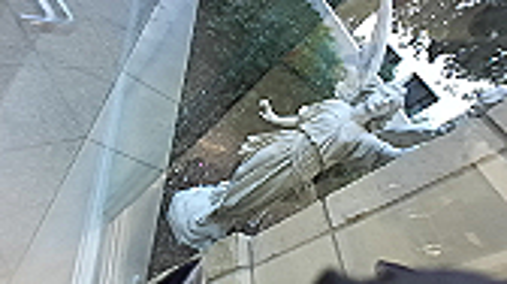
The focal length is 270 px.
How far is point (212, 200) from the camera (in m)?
1.052
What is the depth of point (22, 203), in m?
1.308
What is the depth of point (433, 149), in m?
0.511
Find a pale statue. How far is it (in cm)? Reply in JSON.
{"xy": [324, 137], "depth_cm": 99.4}
